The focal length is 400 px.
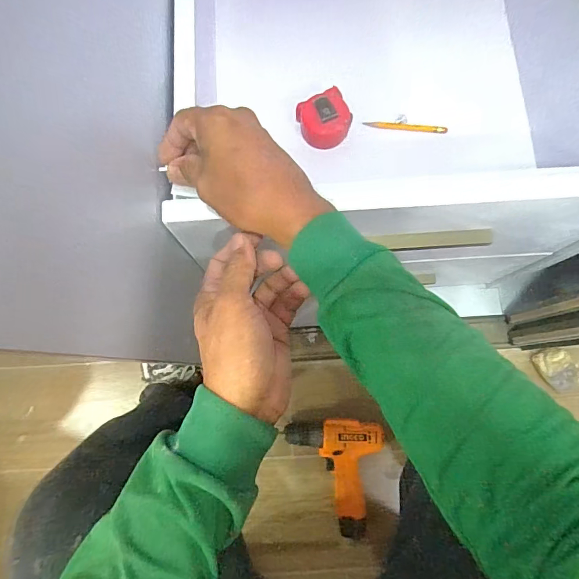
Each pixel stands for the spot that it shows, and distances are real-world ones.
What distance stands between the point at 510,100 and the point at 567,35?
0.097m

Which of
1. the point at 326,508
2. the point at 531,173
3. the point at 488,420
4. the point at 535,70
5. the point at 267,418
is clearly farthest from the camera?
the point at 326,508

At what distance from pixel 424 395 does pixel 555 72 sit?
1.475ft

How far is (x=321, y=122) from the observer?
503 mm

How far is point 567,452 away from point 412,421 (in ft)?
0.281

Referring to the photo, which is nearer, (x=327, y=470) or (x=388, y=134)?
(x=388, y=134)

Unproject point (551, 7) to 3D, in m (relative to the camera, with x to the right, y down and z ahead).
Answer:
(0.306, -0.329, 0.474)

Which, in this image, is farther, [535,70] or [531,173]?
[535,70]

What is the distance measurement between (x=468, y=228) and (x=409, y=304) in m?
0.200

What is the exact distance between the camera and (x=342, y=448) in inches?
29.12

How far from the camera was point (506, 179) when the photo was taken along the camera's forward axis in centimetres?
43.8

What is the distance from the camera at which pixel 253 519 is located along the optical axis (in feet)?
2.365

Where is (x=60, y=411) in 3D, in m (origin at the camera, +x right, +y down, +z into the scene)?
(-0.478, 0.254, 0.840)

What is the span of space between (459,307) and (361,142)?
1.369ft

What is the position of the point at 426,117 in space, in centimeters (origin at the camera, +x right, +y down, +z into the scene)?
(18.3, -23.0, 54.2)

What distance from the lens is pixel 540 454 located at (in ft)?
0.742

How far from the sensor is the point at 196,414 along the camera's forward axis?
0.272 metres

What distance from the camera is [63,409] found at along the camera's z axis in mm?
841

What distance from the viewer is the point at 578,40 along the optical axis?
0.437 metres

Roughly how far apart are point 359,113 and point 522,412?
0.449 meters

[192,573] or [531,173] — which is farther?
[531,173]

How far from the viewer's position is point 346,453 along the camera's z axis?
73.9 centimetres

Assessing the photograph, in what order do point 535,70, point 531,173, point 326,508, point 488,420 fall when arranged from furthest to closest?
1. point 326,508
2. point 535,70
3. point 531,173
4. point 488,420
